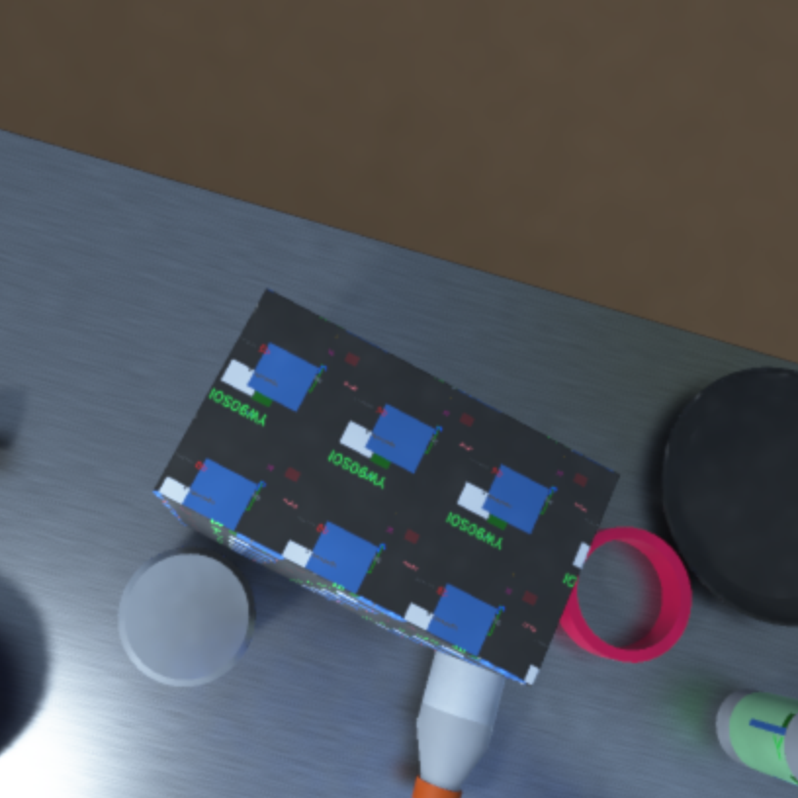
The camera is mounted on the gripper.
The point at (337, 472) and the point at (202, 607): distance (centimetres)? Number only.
15

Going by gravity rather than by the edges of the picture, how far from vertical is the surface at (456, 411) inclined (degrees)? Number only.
90

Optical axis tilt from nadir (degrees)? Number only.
17

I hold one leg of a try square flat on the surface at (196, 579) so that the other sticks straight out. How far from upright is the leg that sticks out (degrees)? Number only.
0

